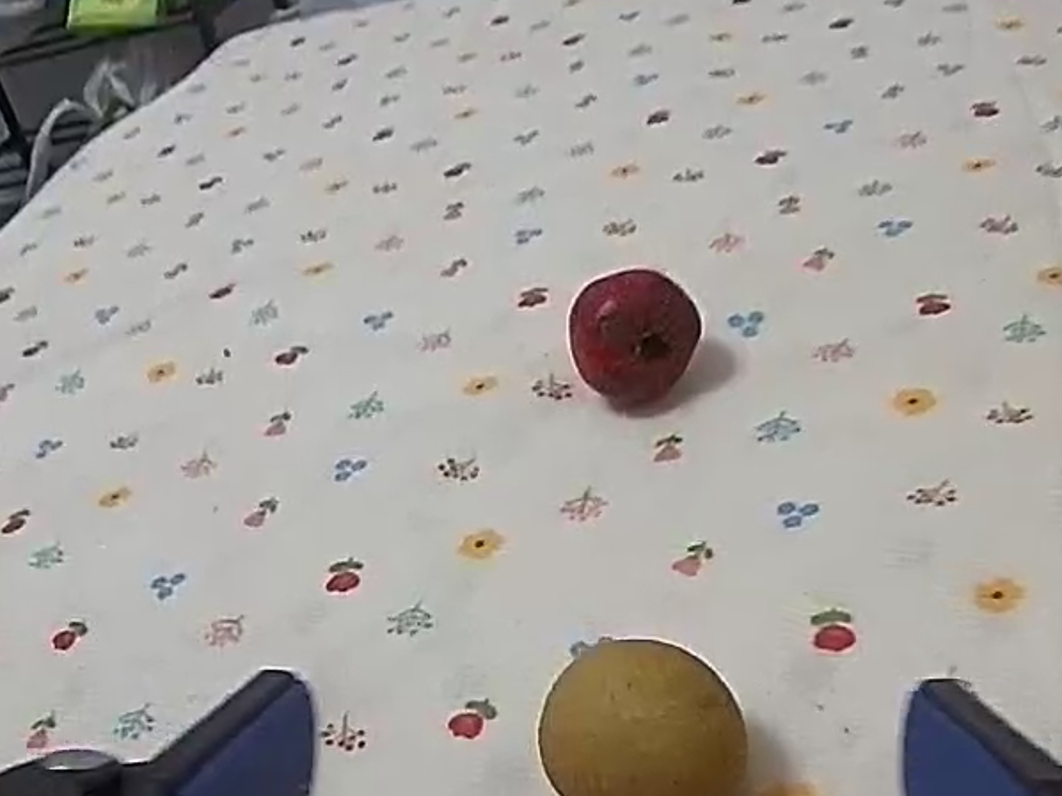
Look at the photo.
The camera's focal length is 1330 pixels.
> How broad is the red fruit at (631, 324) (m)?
Looks like 0.024 m.
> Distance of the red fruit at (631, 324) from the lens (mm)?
246 mm or so.
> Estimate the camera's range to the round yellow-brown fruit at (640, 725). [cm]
Roughly 16.6 cm.
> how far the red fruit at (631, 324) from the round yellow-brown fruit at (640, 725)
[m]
Roughly 0.096 m in a straight line.
